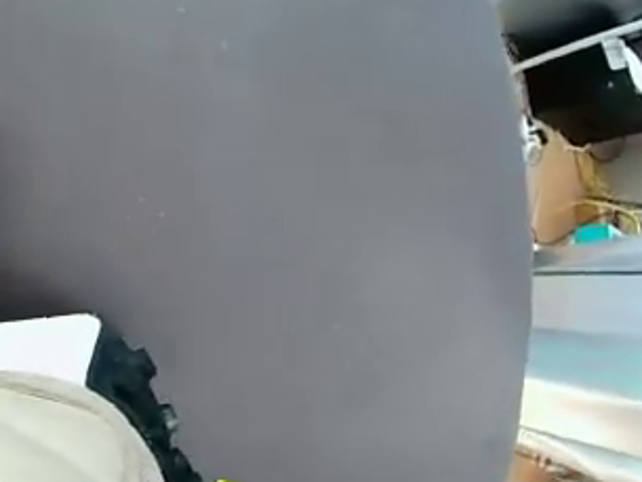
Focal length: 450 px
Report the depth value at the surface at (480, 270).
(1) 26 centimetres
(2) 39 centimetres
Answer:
1
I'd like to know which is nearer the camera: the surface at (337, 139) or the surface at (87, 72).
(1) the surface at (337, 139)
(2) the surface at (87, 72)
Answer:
2
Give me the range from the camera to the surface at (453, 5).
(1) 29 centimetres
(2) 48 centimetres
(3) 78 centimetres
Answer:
1
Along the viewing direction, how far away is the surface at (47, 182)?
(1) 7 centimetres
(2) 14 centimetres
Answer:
2
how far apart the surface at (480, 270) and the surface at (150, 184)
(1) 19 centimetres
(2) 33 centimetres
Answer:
1
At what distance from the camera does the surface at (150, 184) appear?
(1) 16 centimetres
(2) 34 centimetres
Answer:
1
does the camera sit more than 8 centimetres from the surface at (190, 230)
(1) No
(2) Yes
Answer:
2
